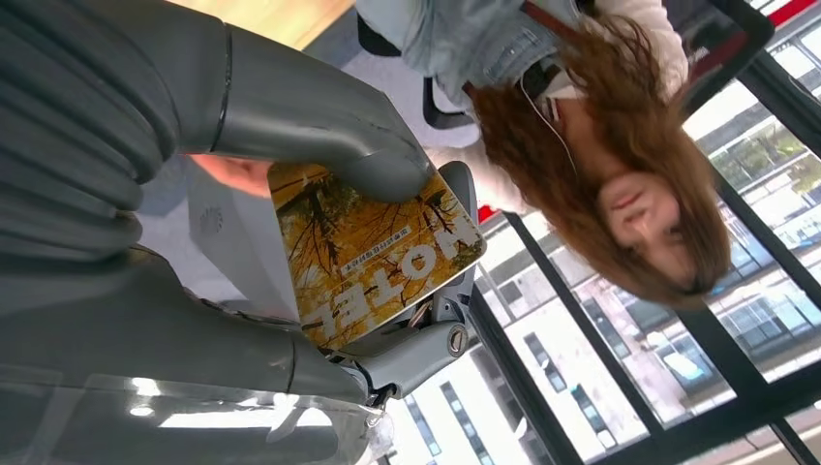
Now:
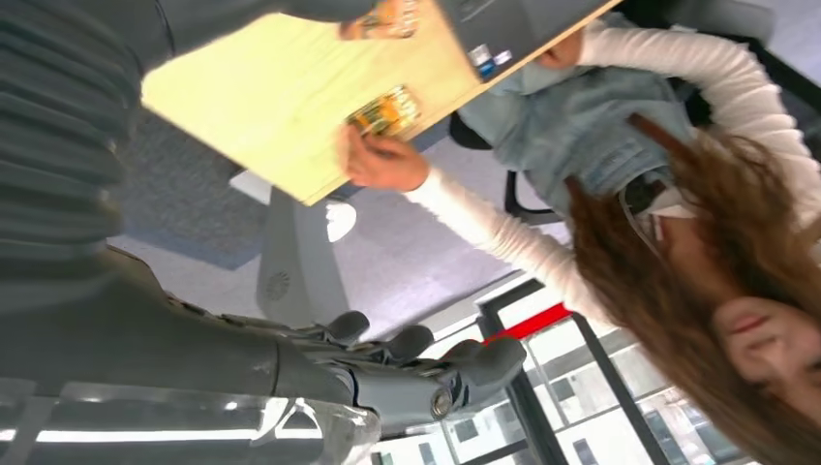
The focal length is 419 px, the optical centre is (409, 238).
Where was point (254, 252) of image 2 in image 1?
[180, 195]
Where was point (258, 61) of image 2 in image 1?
out of view
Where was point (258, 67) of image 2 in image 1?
out of view
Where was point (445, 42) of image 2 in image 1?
out of view
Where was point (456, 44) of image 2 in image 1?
out of view
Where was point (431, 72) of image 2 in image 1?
out of view
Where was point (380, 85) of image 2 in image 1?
out of view
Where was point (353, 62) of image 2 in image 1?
out of view
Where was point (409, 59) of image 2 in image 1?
out of view
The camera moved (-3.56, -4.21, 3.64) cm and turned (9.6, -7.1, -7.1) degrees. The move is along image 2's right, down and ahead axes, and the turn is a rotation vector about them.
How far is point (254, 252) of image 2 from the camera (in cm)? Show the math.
Same point in image 1: (180, 195)
Lens distortion: small
Without the rotation = (180, 195) rotated by (-9.6, 7.1, 7.1) degrees = (247, 243)
Parallax in y = 243 - 252 = -9 px, too small to triangulate
Depth ≈ 207.7 cm
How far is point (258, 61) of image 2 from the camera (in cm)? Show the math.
Same point in image 1: out of view, so can't triangulate
Depth ≈ 41.7 cm
